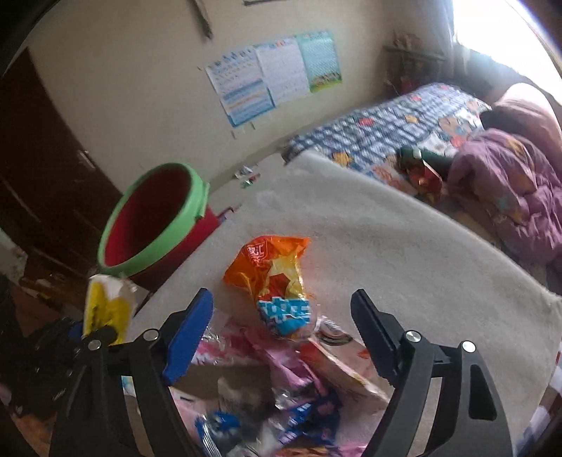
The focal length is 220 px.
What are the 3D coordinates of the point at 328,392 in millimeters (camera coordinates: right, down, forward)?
(37, 123, 137)

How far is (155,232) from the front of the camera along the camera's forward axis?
43.2cm

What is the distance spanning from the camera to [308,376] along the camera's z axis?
0.467 ft

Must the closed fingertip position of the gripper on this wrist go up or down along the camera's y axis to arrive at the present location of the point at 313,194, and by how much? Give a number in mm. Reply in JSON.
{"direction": "up", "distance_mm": 97}

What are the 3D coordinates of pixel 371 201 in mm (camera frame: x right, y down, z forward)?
(119, -49, 270)

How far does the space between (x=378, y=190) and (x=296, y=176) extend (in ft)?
0.419

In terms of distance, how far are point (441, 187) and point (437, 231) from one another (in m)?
0.500

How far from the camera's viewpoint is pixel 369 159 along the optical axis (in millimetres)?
779

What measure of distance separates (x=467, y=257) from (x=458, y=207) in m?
0.550

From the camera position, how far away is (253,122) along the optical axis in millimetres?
1531

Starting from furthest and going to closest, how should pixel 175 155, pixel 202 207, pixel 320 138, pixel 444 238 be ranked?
pixel 175 155
pixel 320 138
pixel 202 207
pixel 444 238

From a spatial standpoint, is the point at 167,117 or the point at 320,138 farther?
the point at 167,117

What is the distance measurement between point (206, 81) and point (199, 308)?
1563 millimetres

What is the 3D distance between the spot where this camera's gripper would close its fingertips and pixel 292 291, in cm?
5.1

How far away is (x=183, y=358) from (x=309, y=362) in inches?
4.38

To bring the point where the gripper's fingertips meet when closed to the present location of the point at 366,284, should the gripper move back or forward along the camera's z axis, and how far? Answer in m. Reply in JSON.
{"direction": "forward", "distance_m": 0.088}

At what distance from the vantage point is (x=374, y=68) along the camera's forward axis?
5.455ft

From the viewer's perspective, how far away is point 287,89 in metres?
1.463

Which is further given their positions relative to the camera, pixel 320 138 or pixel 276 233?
pixel 320 138

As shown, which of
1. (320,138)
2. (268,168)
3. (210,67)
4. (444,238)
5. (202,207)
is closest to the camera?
(444,238)

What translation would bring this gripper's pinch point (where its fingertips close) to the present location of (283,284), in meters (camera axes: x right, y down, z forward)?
(0.000, 0.004, 0.057)

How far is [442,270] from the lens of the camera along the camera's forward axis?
7.73 inches

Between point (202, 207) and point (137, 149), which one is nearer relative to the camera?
point (202, 207)

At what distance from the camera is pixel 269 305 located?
0.566 feet

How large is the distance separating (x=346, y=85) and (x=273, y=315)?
2.271m

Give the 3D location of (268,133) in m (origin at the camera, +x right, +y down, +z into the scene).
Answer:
(-0.113, -0.879, 1.668)

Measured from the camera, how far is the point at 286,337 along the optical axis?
0.517 ft
